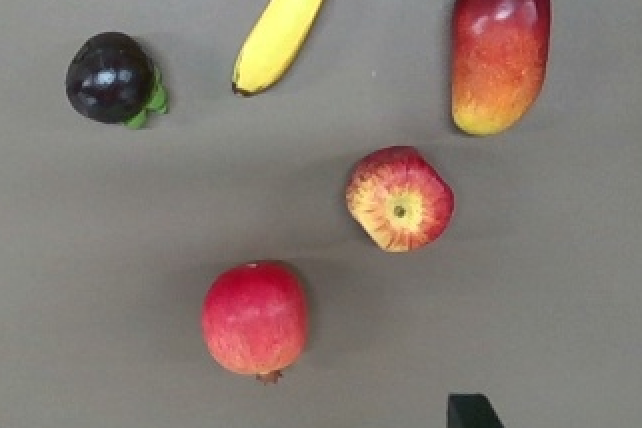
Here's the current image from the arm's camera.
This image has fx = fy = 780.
To carry something from the dark round fruit @ (x=113, y=73) over to the apple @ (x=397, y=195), which direction in the camera image does the arm travel, right or left? Answer: right
If the apple tows the dark round fruit @ (x=113, y=73) behind it, which way is the pair heading in the image, right or left? Answer: right
